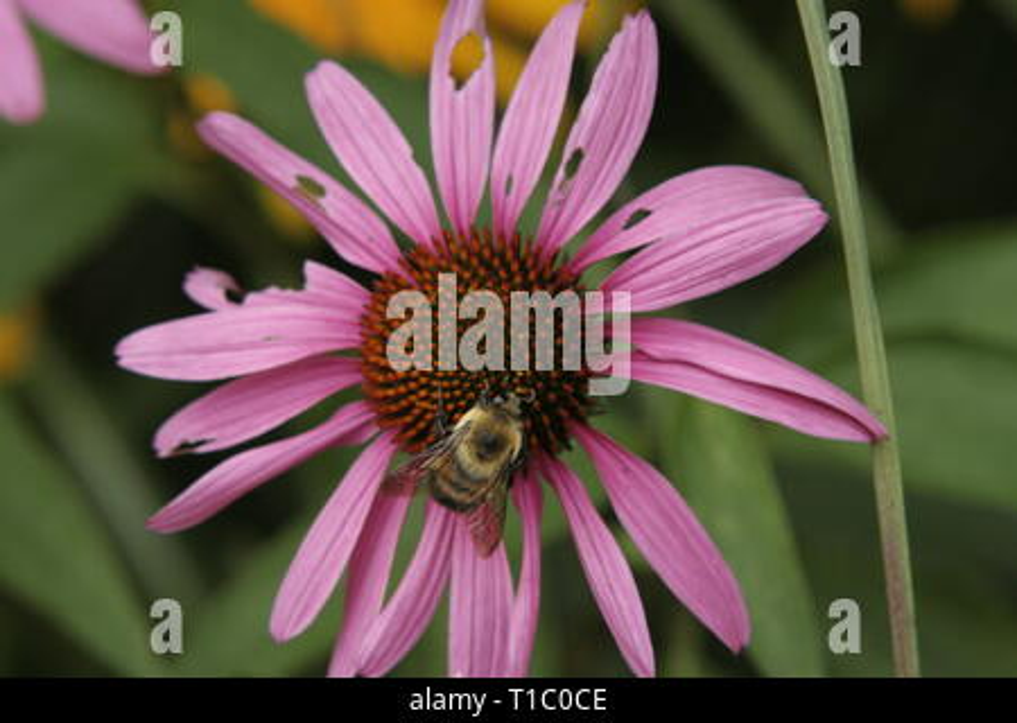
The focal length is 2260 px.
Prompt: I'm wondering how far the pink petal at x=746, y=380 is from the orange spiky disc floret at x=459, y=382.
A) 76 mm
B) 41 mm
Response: B

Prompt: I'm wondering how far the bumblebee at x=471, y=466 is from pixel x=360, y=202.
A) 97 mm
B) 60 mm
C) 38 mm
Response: C

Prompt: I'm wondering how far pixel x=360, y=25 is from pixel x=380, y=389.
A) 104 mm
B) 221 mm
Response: A

